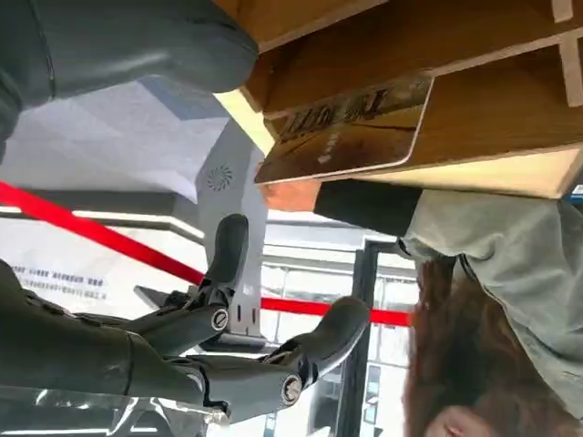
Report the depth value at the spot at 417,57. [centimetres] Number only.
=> 12.9
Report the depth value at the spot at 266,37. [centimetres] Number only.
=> 14.3
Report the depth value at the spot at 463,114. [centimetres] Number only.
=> 14.3
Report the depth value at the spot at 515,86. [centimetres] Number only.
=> 13.6
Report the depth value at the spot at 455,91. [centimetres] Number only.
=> 14.9
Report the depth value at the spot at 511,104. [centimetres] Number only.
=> 13.3
